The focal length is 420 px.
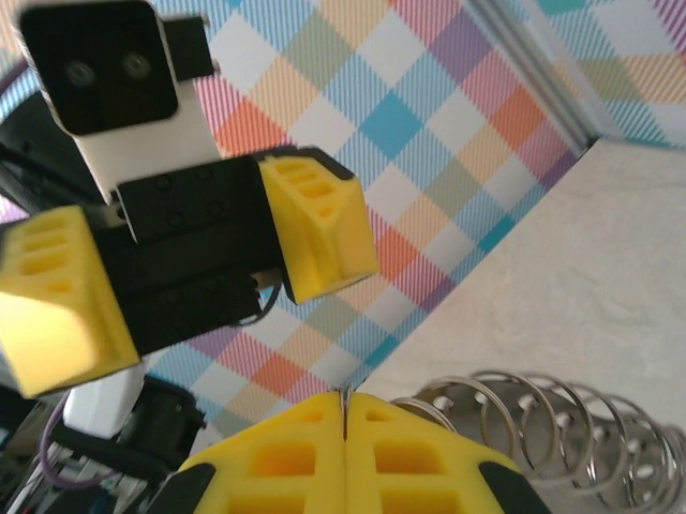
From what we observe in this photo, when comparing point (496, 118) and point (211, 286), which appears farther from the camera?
point (496, 118)

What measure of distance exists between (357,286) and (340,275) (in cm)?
73.5

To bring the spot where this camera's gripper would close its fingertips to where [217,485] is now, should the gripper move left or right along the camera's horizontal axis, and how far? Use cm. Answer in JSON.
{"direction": "left", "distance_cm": 1.8}

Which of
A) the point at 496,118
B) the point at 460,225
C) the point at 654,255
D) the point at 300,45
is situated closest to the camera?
the point at 654,255

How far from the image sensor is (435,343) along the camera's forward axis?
0.768m

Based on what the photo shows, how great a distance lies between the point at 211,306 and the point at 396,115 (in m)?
0.641

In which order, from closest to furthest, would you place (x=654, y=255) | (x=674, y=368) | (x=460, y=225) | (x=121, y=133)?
(x=121, y=133) → (x=674, y=368) → (x=654, y=255) → (x=460, y=225)

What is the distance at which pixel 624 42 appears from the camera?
55.7 cm

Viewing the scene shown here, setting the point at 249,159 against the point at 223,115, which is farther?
the point at 223,115

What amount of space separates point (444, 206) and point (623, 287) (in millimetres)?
344

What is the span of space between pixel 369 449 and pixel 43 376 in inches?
3.17

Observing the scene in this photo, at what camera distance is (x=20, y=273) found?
104mm

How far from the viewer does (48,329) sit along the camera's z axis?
9.3 cm

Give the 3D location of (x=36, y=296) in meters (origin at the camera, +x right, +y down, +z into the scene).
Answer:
(-0.068, 0.008, 0.094)

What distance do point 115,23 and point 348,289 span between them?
0.728 m

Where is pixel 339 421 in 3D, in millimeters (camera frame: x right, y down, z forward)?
(0, 30, 77)

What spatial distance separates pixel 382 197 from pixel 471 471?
0.744 m

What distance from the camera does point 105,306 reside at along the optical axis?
4.51 inches

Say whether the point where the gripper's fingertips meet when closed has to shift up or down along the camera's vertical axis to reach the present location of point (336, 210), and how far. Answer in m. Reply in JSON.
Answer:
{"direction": "up", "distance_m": 0.049}

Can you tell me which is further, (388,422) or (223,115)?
(223,115)

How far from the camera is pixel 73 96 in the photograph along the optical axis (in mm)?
144

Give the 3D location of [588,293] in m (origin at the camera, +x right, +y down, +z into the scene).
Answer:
(0.357, 0.051, 0.594)

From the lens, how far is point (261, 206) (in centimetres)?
17.7

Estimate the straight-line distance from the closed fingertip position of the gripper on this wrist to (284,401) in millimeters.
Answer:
881

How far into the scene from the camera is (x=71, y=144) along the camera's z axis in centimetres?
21.5

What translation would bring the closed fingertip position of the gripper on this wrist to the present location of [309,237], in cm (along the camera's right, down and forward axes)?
(-1.0, -4.2, 3.6)

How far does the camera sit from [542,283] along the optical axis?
66.6 centimetres
